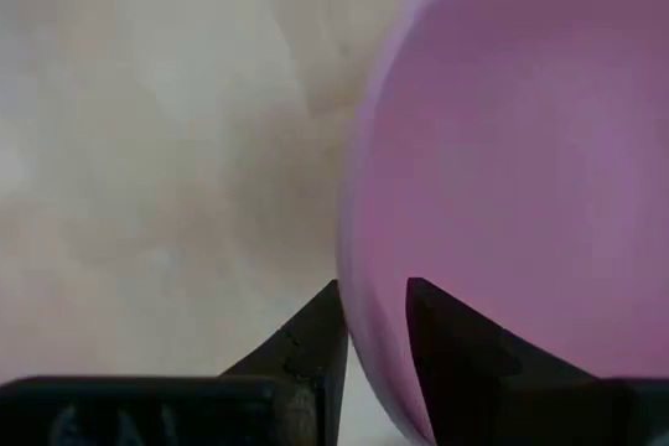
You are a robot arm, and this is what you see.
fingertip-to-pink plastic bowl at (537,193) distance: 0.075 m
